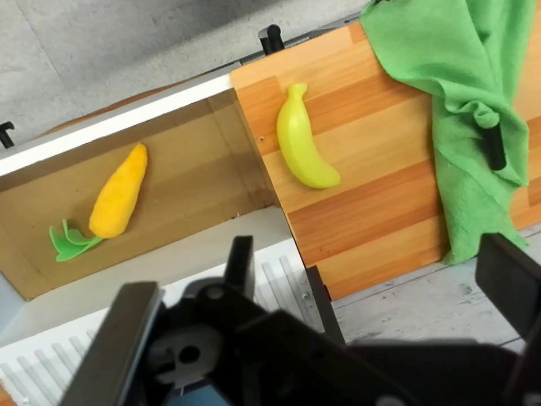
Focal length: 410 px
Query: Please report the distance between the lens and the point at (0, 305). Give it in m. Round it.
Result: About 0.47m.
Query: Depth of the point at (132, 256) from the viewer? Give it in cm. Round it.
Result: I'd estimate 49cm.
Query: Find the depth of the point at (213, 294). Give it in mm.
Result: About 112mm.
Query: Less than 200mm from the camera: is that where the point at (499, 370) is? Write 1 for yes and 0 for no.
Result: 1
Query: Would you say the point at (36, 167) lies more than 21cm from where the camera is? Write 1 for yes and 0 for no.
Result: 1
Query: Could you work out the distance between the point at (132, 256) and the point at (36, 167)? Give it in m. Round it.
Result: Estimated: 0.14m.
